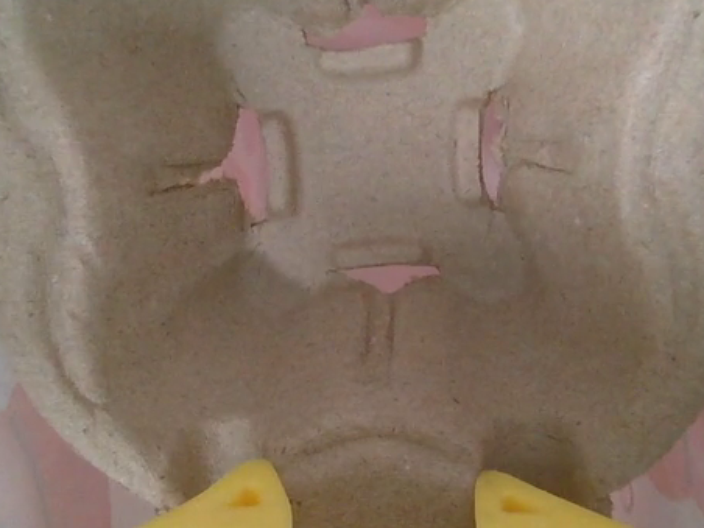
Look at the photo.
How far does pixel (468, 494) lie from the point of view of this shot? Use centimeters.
8
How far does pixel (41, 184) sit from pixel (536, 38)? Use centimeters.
8
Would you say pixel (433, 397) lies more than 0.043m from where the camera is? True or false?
True.
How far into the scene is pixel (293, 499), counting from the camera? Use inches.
3
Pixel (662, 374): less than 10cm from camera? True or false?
True.
